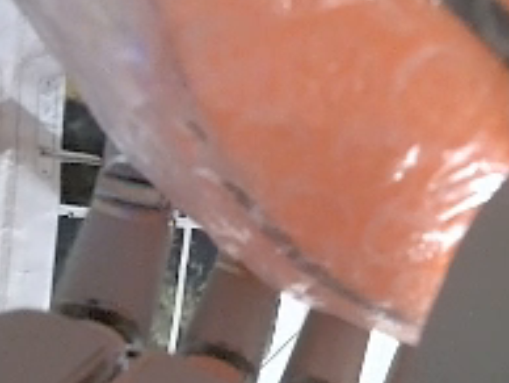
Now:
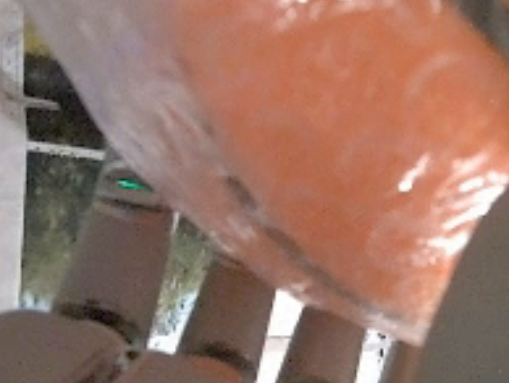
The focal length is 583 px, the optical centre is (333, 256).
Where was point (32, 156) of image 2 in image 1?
[65, 221]
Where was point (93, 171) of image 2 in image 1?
hidden
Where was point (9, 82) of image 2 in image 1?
[44, 134]
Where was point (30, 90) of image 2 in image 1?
[69, 143]
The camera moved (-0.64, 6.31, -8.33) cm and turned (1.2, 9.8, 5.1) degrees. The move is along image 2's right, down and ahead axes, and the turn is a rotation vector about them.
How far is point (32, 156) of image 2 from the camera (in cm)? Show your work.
Same point in image 1: (65, 221)
Lens distortion: small, but non-square pixels can throw off triangulation
Depth ≈ 37.1 cm
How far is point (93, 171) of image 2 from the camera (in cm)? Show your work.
Same point in image 1: hidden, so can't triangulate
Depth ≈ 39.8 cm
